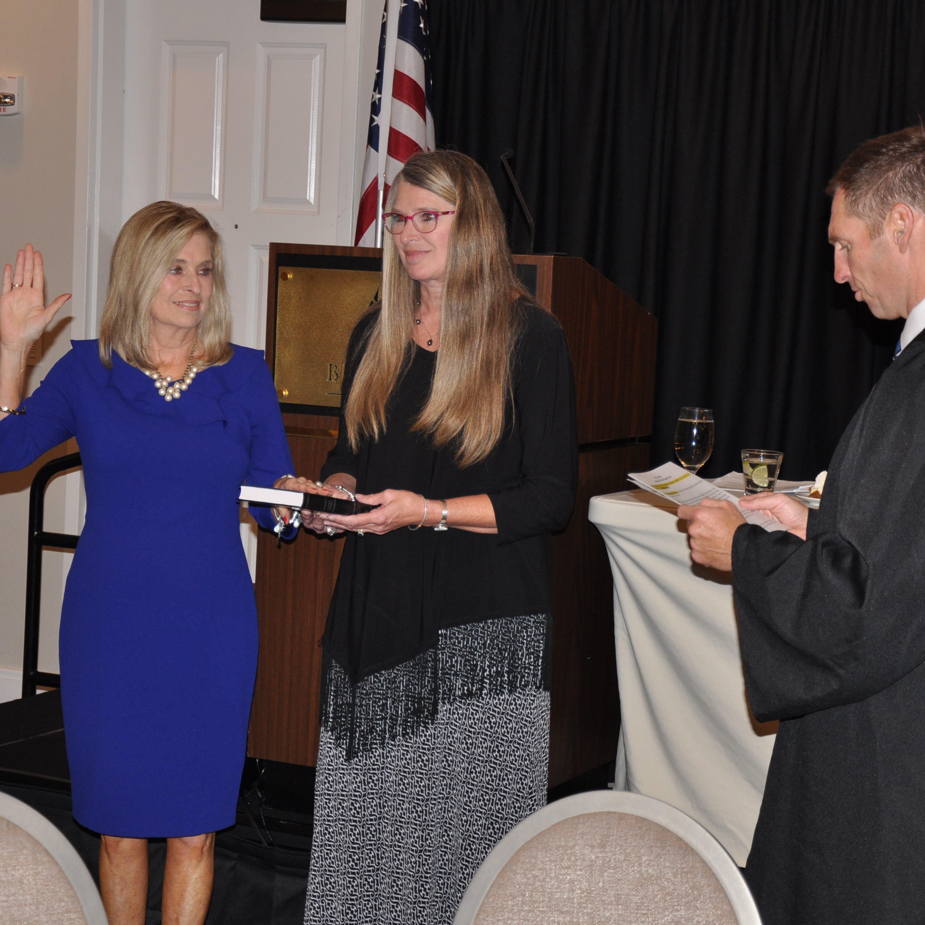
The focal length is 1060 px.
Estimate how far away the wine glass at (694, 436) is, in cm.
264.3
